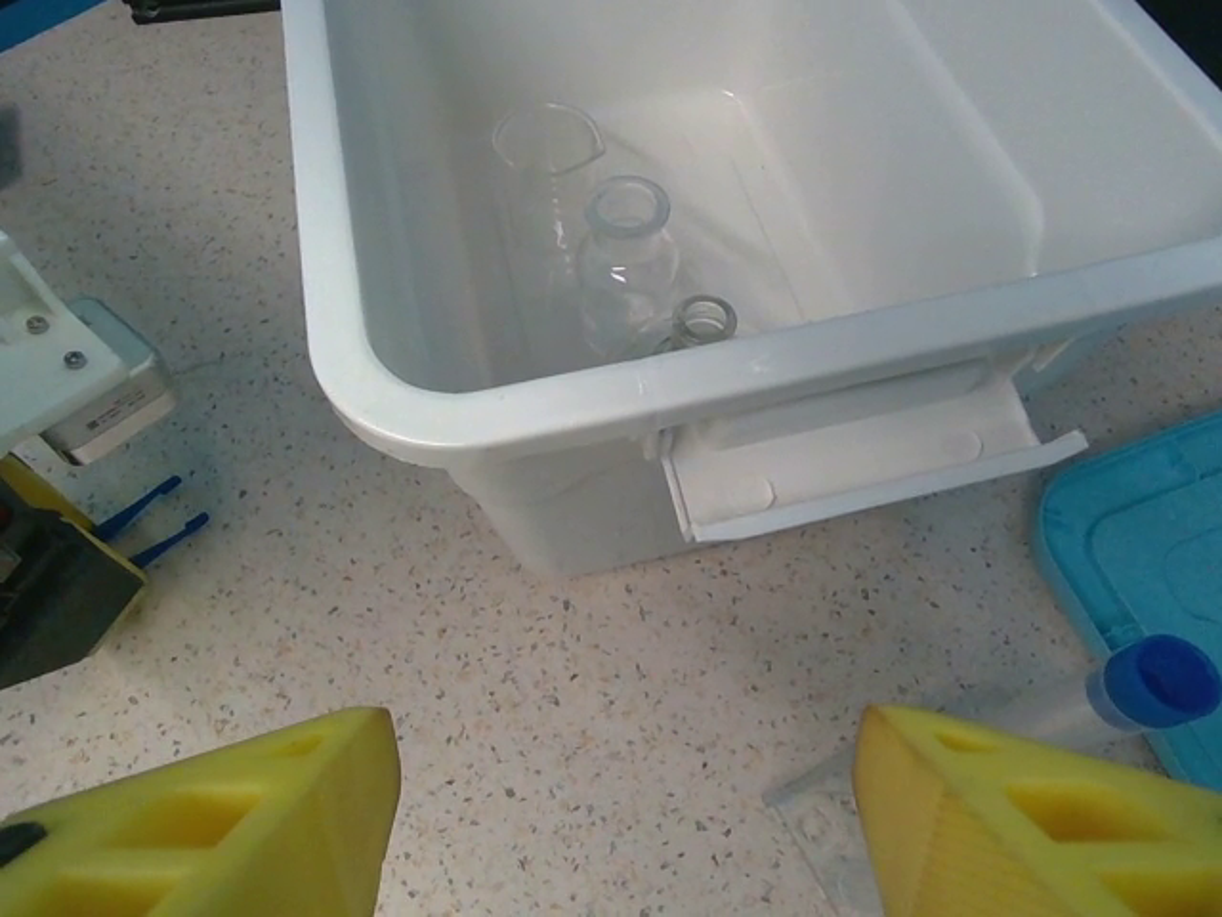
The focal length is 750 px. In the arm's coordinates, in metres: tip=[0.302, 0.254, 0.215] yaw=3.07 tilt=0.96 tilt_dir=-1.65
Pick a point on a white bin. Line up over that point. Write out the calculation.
White bin: at (930, 191)
Spot straight below the gripper: (619, 830)
Error right in the picture ~ 0.122 m
Error up in the picture ~ 0.221 m
Picture right, in the arm's axes = (cos(yaw), sin(yaw)) = (cos(3.07), sin(3.07)) = (-0.997, 0.072)
Picture up, in the arm's axes = (-sin(yaw), cos(yaw)) = (-0.072, -0.997)
Move = error right * picture right + error up * picture up = 0.122 * (-0.997, 0.072) + 0.221 * (-0.072, -0.997) = (-0.138, -0.212) m
Target = tip + move = (0.302, 0.254) + (-0.138, -0.212) = (0.164, 0.042) m
Distance to move = sqrt((-0.138)**2 + (-0.212)**2) = 0.253 m
Lined up before the move (within 0.02 m)? 0.253 >= 0.02, so no
